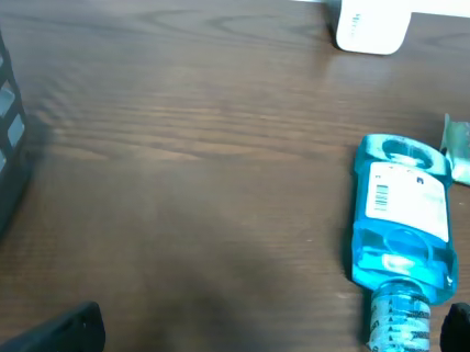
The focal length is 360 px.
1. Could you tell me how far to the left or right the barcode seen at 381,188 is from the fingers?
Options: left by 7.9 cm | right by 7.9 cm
right by 7.9 cm
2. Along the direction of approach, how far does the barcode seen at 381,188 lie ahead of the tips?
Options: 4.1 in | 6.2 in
6.2 in
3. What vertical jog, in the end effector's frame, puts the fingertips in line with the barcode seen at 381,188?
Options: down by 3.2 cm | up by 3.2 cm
down by 3.2 cm
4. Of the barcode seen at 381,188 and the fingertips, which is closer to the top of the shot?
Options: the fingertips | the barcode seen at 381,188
the barcode seen at 381,188
